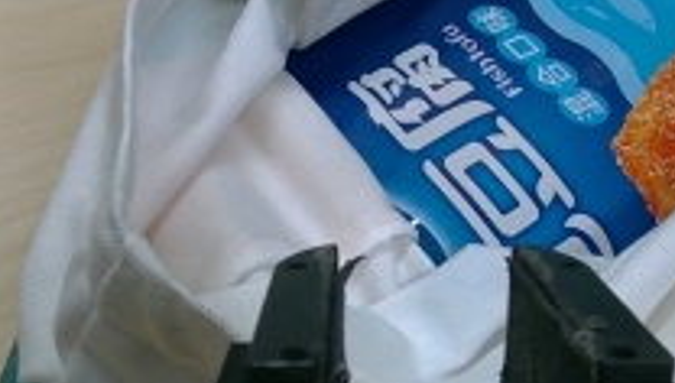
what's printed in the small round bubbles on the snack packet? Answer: Chinese characters
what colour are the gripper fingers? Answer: The gripper fingers are black.
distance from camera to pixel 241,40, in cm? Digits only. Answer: 20.6
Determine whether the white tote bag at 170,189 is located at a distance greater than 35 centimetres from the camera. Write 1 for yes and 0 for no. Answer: 0
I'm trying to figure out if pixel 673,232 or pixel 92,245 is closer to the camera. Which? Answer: pixel 92,245
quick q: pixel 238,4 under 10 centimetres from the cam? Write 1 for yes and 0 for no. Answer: 0
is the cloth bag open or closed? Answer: The cloth bag is open, with a packet visible inside.
